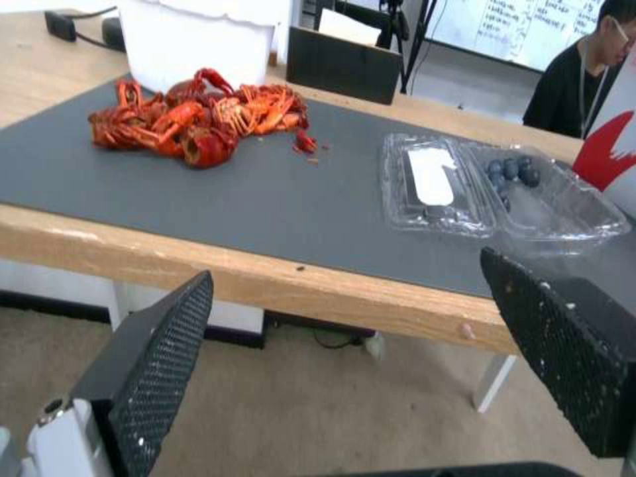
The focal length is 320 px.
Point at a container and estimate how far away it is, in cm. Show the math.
Position in the image: (173, 37)
Opposite edges: (126, 46), (269, 46)
Apparent size = 269 − 126 = 143 px
Actual size ≈ 18.5 cm
Distance from the camera = focal length × actual size / apparent size = 320 × 18.5 / 143 = 41.4 cm
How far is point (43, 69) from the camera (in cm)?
42.1
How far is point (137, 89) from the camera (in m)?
0.353
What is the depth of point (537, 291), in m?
0.088
